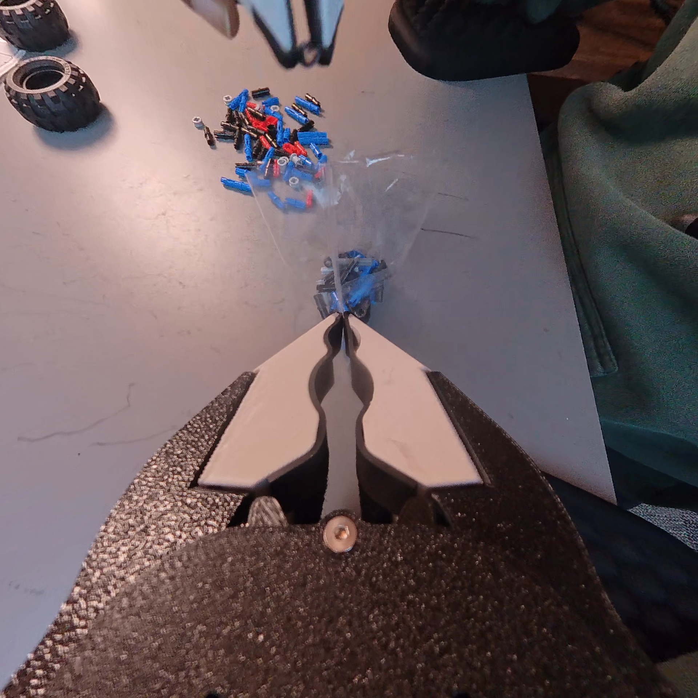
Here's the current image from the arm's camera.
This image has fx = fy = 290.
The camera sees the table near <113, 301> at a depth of 18.5 centimeters.
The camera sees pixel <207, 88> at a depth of 25.7 centimeters.
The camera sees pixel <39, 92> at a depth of 20.6 centimeters.
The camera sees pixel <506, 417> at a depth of 17.3 centimeters.
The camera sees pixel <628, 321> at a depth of 18.3 centimeters.
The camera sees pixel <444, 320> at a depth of 19.3 centimeters.
